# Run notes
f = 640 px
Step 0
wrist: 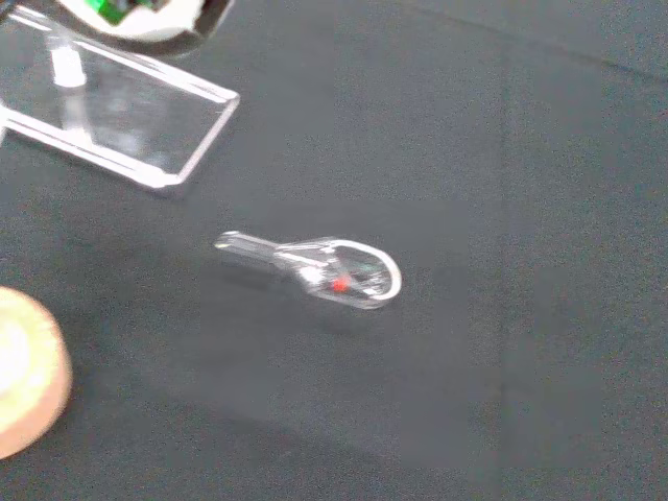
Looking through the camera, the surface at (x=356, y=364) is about 0.356 metres away.
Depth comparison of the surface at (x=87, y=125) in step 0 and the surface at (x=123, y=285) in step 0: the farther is the surface at (x=87, y=125) in step 0.
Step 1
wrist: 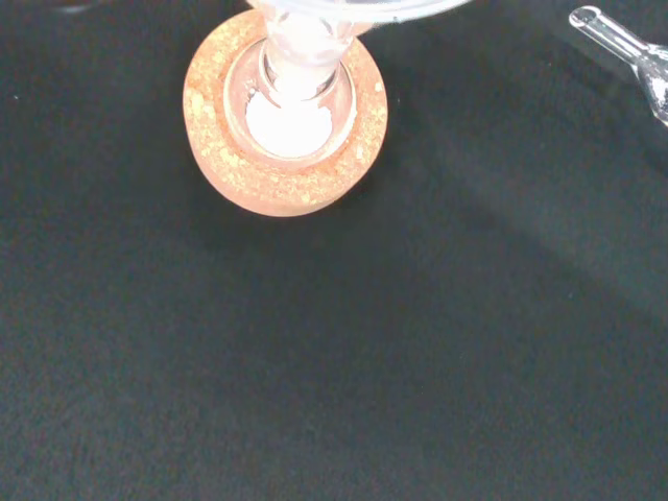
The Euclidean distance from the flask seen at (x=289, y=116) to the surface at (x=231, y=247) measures 0.062 metres.
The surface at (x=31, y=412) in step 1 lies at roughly 0.248 metres from the camera.
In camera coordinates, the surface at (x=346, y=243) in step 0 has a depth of 0.376 metres.
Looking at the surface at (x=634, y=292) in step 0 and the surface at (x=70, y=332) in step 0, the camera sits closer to the surface at (x=70, y=332) in step 0.
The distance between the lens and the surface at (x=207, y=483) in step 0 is 0.304 metres.
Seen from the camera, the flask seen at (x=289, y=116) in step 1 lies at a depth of 0.241 metres.
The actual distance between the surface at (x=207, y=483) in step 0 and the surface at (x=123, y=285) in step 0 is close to 0.119 metres.
